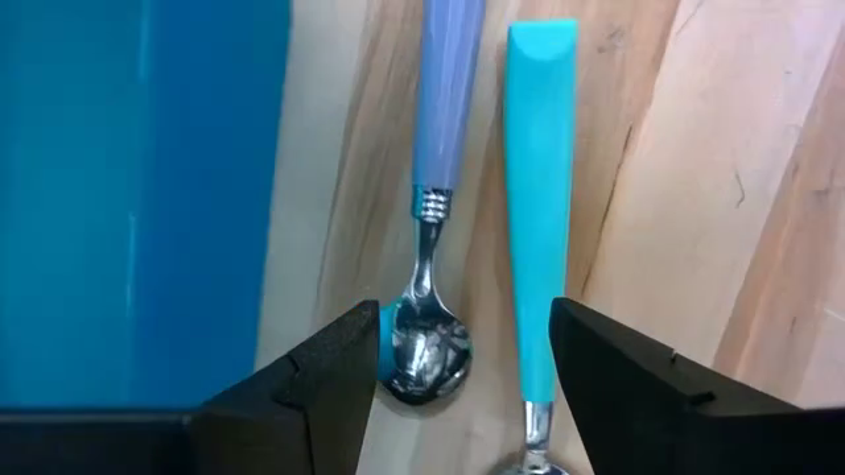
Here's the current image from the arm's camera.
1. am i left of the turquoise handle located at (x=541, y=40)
yes
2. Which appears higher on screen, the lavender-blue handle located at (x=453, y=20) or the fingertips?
the lavender-blue handle located at (x=453, y=20)
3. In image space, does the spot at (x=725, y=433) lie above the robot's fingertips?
no
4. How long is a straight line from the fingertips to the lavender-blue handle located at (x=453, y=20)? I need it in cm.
7.9 centimeters
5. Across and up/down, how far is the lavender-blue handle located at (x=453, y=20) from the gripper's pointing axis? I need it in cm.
left 0.3 centimeters; up 7.2 centimeters
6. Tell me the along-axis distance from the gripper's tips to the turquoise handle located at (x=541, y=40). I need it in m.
0.026 meters
